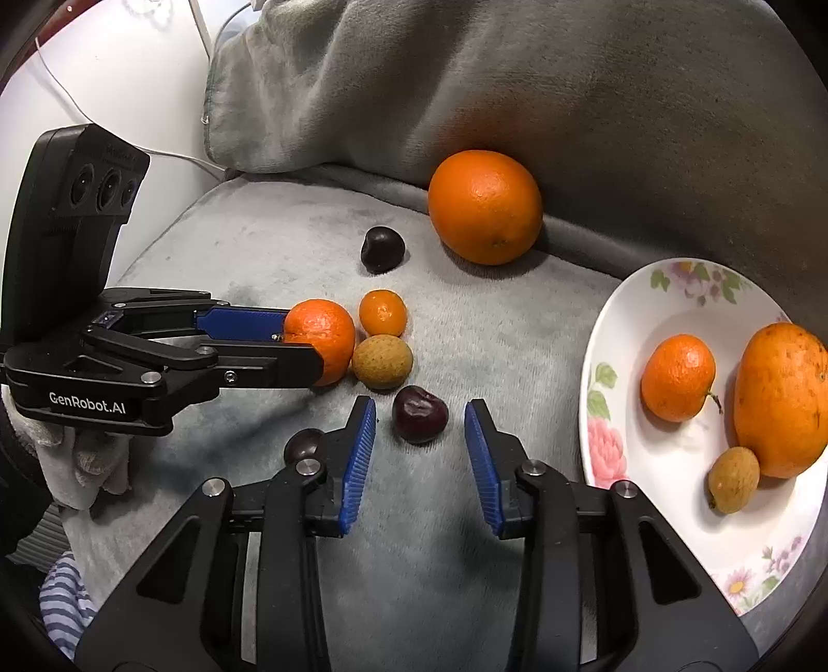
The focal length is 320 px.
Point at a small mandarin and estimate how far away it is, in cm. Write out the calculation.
Pixel: (383, 313)
Endpoints: (358, 312), (407, 314)
Size in pixels = √((407 - 358)² + (314 - 312)²) = 49 px
Actual size ≈ 2.4 cm
Distance = focal length · actual size / size in pixels = 320 · 2.4 / 49 = 15.7 cm
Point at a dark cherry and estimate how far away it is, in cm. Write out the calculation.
Pixel: (419, 414)
Endpoints: (393, 403), (442, 431)
Size in pixels = √((442 - 393)² + (431 - 403)²) = 56 px
Actual size ≈ 2.3 cm
Distance = focal length · actual size / size in pixels = 320 · 2.3 / 56 = 13.1 cm
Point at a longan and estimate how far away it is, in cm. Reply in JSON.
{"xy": [382, 361], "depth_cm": 13.6}
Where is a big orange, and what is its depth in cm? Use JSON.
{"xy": [485, 207], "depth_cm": 14.4}
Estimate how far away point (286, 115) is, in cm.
21.7
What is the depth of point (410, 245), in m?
0.203
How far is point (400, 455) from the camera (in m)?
0.127
